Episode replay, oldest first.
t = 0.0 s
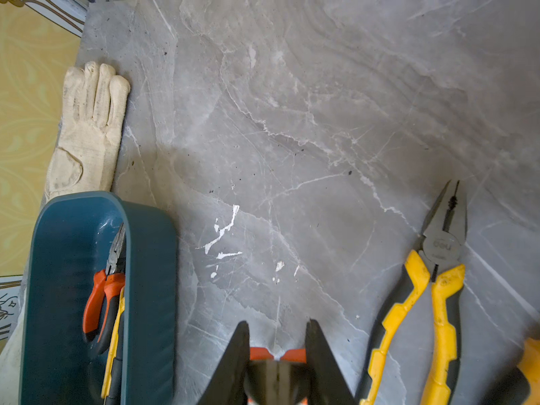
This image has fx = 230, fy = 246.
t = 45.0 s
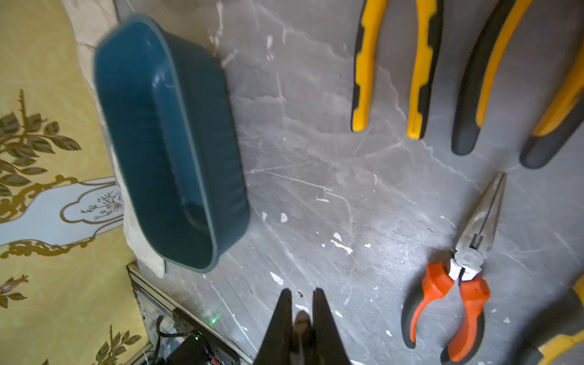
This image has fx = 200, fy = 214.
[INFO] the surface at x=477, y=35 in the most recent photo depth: 13 centimetres.
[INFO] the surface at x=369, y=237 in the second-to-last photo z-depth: 18 centimetres.
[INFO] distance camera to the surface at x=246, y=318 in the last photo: 33 centimetres.
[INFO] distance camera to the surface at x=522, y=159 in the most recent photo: 13 centimetres.
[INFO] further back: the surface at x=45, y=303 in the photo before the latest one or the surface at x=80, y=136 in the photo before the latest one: The surface at x=80, y=136 in the photo before the latest one.
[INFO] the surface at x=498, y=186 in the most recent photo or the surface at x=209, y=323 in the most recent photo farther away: The surface at x=209, y=323 in the most recent photo.
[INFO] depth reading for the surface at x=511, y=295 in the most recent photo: 15 centimetres.
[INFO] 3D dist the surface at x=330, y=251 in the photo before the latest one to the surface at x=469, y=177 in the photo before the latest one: 11 centimetres.
